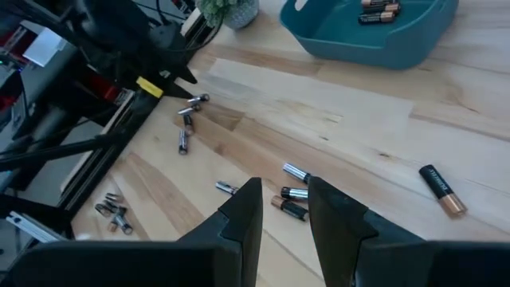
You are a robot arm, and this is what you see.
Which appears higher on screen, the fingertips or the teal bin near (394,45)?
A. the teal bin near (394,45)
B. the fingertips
A
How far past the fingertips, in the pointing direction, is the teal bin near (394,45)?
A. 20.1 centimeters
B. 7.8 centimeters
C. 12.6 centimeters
A
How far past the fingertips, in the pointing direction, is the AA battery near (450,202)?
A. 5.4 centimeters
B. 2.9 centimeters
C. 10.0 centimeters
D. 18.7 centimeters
C
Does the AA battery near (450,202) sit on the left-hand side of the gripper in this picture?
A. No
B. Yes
A
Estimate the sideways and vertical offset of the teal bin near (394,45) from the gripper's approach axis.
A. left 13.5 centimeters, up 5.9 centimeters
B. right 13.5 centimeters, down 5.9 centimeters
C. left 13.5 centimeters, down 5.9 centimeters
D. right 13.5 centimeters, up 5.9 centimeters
D
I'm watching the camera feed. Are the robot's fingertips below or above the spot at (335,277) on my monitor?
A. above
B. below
A
